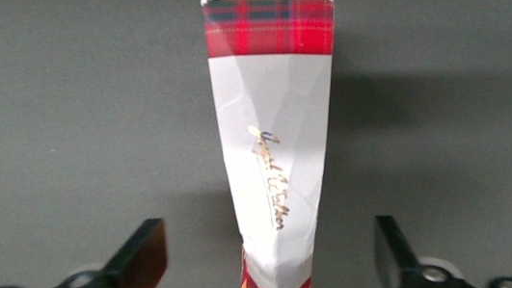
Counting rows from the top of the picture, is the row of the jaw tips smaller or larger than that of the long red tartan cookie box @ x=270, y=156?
larger
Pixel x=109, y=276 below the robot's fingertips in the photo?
yes
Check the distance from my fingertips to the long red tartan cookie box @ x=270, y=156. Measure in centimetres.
6.0 centimetres
